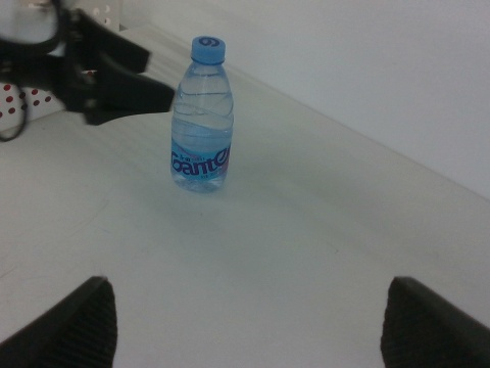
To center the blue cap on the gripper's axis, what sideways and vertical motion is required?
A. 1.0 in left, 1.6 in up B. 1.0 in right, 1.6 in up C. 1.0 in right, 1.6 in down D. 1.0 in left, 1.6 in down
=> A. 1.0 in left, 1.6 in up
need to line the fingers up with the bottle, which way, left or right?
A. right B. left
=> B. left
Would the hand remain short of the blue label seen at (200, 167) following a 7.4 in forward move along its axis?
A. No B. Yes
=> B. Yes
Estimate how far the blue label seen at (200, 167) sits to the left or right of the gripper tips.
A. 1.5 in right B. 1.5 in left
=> B. 1.5 in left
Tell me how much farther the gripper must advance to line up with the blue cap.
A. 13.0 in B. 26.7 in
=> A. 13.0 in
